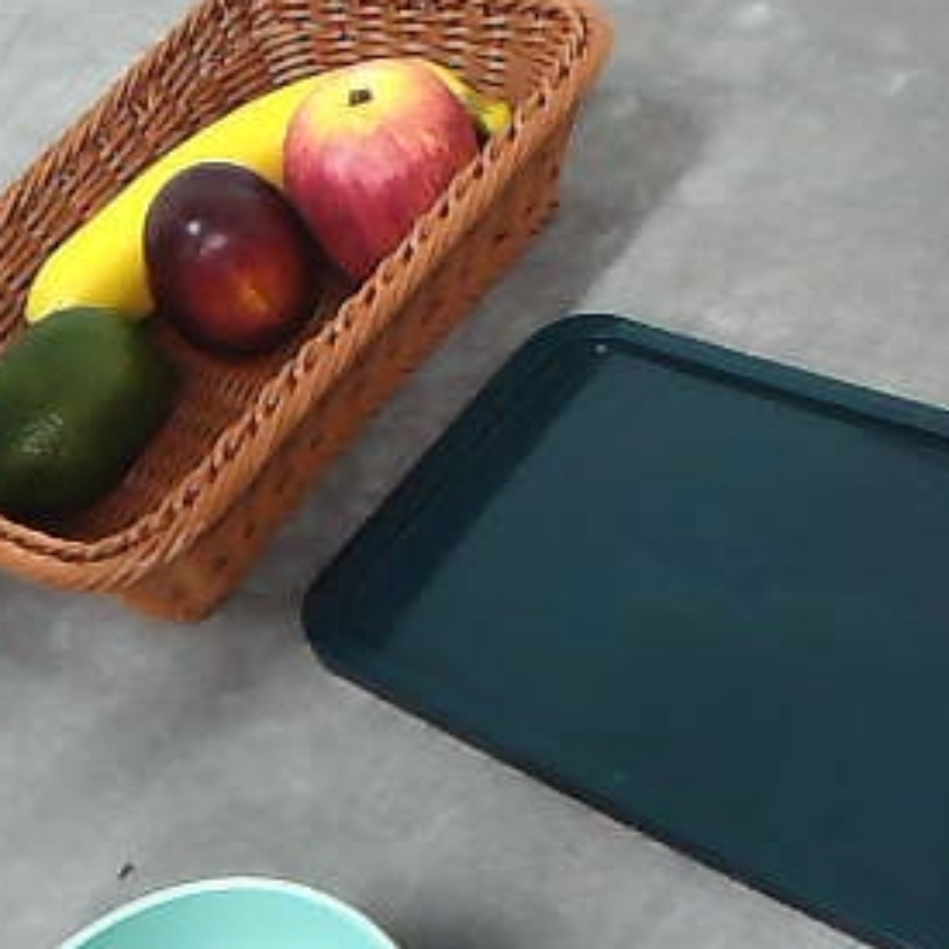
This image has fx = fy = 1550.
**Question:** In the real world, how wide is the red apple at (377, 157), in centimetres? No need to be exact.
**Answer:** 7 cm

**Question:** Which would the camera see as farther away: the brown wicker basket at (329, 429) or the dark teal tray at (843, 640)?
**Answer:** The brown wicker basket

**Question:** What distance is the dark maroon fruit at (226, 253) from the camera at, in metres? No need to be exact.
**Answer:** 0.53 m

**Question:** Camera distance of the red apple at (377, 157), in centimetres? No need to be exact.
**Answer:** 52 cm

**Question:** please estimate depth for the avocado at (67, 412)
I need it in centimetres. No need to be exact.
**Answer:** 53 cm

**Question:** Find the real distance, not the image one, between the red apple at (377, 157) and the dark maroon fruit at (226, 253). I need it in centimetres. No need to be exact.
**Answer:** 6 cm

